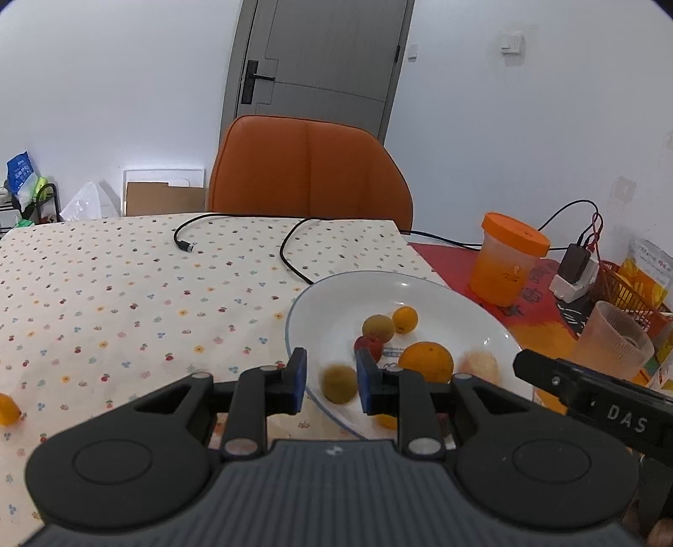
camera distance difference the point at (x=309, y=46) vs the point at (x=560, y=304) = 83 cm
farther of the point at (x=445, y=255) and the point at (x=405, y=440) = the point at (x=445, y=255)
the point at (x=520, y=127) vs the point at (x=181, y=364) closest = the point at (x=181, y=364)
estimated 3D distance, the point at (x=181, y=364) to the point at (x=408, y=30) = 191 cm
the point at (x=408, y=30) depth = 131 cm
line length the point at (x=445, y=255) to the point at (x=520, y=127) = 66 cm
